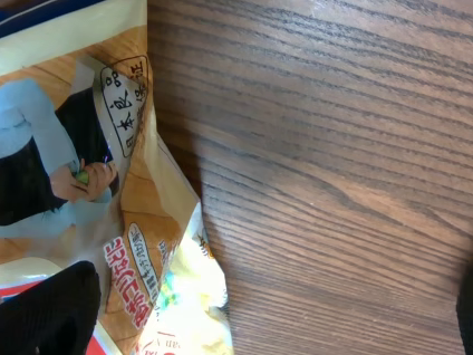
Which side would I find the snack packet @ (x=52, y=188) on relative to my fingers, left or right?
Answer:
Confirmed: left.
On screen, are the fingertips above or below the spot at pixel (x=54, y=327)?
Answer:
In the image, the fingertips are above the spot at pixel (x=54, y=327).
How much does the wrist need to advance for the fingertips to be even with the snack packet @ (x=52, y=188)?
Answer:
That'd be 1.6 centimeters.
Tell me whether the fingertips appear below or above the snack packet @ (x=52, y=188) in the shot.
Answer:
In the shot, the fingertips are below the snack packet @ (x=52, y=188).
